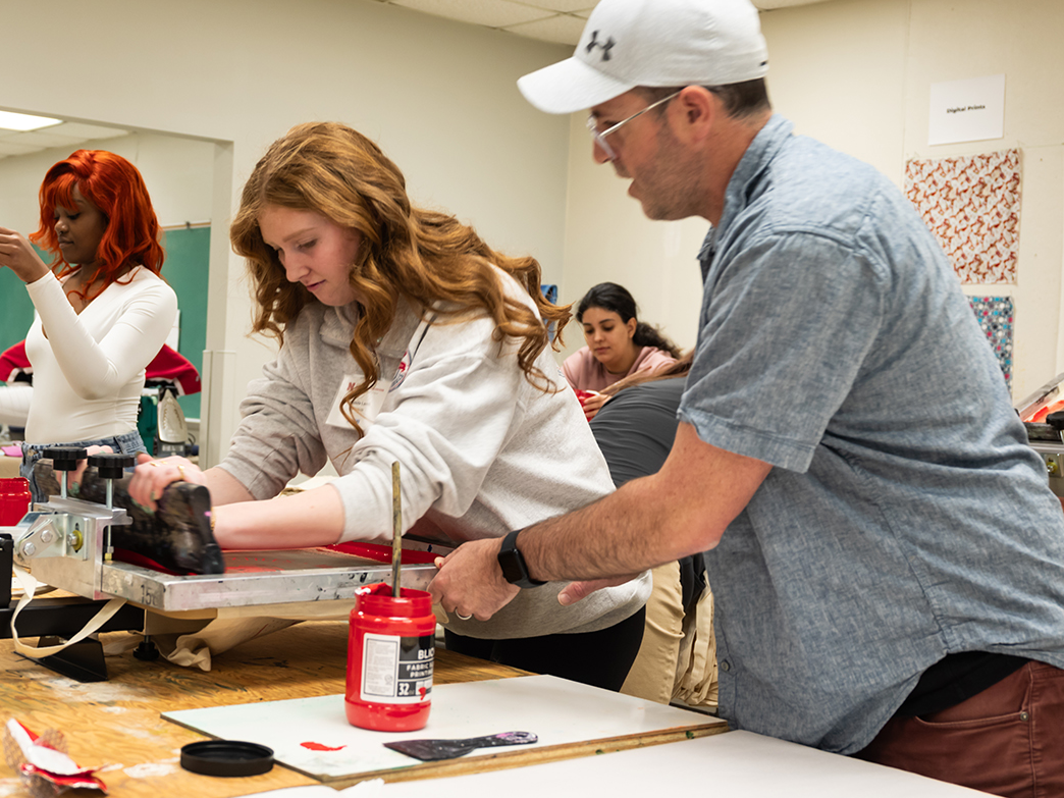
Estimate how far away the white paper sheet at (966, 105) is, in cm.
515.6
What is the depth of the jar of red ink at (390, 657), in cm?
117.4
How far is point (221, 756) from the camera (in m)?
1.04
